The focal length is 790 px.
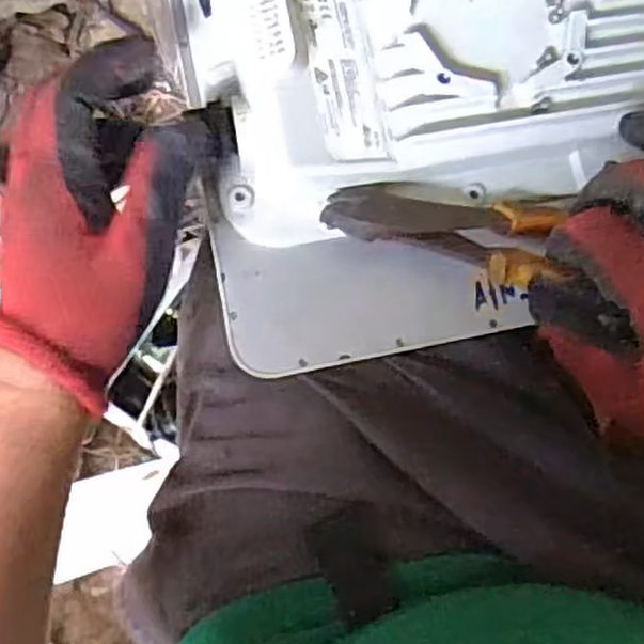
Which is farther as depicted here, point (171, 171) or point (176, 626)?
point (176, 626)

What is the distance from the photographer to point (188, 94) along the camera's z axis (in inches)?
15.64

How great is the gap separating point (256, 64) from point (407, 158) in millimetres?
83

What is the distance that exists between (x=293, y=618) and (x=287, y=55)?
25.5cm

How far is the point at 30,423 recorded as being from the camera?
33.8 centimetres

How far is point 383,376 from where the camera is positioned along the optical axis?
38.4cm

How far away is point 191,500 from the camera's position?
0.399 metres

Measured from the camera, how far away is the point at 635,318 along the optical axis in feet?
1.040

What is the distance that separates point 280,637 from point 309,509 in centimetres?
5.6

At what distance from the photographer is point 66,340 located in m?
0.334

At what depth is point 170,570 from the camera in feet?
1.308

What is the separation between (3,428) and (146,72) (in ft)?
0.557

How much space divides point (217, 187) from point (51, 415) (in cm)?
13.0

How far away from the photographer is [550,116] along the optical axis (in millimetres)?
380

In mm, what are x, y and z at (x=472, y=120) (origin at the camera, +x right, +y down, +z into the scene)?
(74, -99, 377)

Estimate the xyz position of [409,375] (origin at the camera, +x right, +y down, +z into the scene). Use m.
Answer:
(0.043, 0.026, 0.385)

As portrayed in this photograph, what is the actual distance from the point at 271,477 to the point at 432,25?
0.236 metres

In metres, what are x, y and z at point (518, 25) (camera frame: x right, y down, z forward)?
(0.100, -0.151, 0.384)

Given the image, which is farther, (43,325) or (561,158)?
(561,158)

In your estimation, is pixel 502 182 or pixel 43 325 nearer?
pixel 43 325

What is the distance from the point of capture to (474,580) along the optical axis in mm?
350
